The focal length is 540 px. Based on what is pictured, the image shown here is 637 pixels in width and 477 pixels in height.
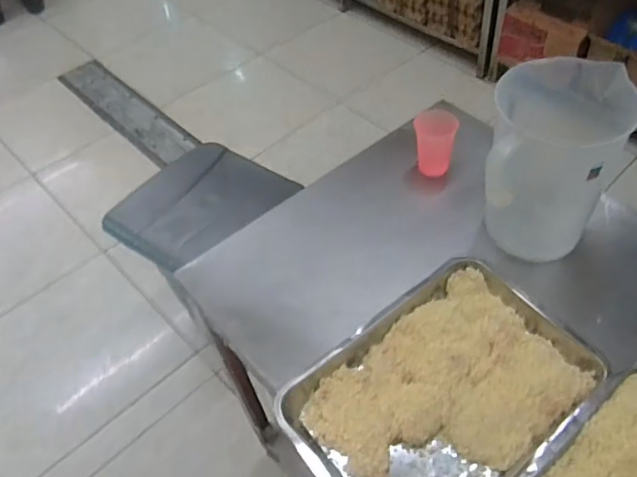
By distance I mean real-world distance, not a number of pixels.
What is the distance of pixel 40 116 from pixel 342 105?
1360mm

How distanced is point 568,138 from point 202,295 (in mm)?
614

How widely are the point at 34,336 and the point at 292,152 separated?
43.06 inches

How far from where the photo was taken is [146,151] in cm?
247.1

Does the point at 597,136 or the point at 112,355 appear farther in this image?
the point at 112,355

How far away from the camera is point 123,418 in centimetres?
174.4

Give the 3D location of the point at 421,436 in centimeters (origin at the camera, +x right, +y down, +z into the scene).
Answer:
(13.9, 25.7, 69.3)

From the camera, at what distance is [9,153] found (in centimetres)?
248.5

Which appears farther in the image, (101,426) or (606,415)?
(101,426)

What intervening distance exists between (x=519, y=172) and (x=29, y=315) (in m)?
1.667

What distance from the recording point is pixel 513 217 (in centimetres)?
87.6

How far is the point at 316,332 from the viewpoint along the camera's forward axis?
2.656 ft

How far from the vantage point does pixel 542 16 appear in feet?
6.874

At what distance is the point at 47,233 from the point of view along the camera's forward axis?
7.316 feet

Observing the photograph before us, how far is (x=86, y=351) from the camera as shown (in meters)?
1.802

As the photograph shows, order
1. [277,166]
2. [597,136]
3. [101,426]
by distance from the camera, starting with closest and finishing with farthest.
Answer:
[597,136]
[101,426]
[277,166]

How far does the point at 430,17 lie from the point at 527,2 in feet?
1.777

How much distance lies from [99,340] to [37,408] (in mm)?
245

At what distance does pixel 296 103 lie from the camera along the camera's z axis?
248.7 cm

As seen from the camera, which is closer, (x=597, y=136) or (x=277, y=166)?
(x=597, y=136)

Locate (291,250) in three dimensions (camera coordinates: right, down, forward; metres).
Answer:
(-0.036, 0.019, 0.858)

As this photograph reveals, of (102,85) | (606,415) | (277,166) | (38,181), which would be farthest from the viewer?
(102,85)

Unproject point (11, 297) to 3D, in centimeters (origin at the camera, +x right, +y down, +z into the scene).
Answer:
(-103.0, 20.0, 202.0)
